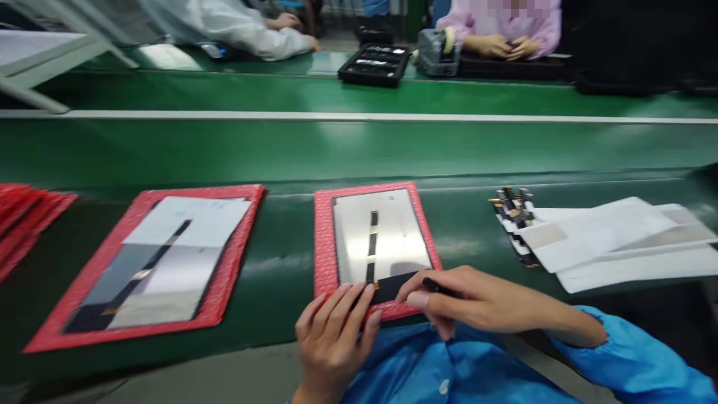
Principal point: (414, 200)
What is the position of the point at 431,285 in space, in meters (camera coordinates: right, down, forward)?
(0.018, 0.119, 0.185)

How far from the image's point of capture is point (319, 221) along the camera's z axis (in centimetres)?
31.1

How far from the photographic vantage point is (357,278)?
0.887 ft

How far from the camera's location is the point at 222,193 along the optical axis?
33.0 centimetres

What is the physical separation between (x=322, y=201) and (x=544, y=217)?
0.45 m

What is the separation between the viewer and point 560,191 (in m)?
0.42

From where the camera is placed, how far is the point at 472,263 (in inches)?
12.24

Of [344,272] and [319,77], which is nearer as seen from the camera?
[344,272]

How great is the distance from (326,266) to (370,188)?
191mm

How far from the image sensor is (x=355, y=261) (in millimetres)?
279

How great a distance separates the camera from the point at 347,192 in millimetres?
341

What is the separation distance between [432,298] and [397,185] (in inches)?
10.07

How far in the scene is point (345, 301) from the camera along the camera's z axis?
23.5 cm

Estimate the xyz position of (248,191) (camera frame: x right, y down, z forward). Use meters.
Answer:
(-0.321, -0.025, 0.337)

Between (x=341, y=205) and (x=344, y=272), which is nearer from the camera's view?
(x=344, y=272)

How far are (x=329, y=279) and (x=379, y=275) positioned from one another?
0.252ft

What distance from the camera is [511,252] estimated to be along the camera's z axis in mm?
331

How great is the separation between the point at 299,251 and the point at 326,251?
5.5 cm

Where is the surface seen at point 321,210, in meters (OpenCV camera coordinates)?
(-0.172, 0.025, 0.322)

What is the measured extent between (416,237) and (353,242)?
10.7 centimetres

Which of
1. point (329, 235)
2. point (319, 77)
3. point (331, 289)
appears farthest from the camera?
point (319, 77)

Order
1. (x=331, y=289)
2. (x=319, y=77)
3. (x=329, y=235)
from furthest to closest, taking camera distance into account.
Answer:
(x=319, y=77), (x=329, y=235), (x=331, y=289)
